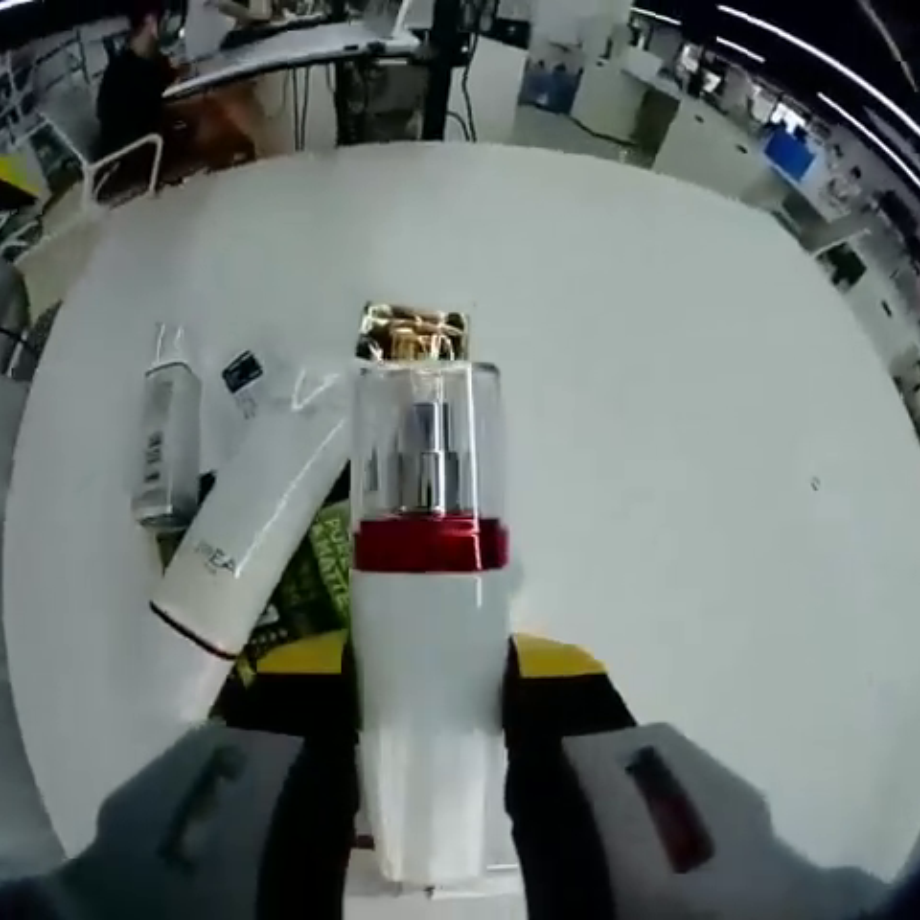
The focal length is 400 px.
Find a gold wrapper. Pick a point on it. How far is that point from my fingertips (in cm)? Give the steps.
Where the fingertips would meet: pixel (469, 624), depth ≈ 12.8 cm
Gold wrapper: pixel (395, 334), depth ≈ 23.2 cm
Ahead = object depth − fingertip depth = 23.2 − 12.8 = 10.4 cm
Right of the fingertips ≈ -3.5 cm
Down from the fingertips ≈ -13.0 cm
Total distance = √(ahead² + right² + down²) = √(10.4² + (-3.5)² + (-13.0)²) = 17.0 cm
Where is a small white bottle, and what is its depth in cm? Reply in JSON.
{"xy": [165, 499], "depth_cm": 15.0}
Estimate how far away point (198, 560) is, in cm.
13.7
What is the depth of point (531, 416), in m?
0.22
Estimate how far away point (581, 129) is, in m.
2.37
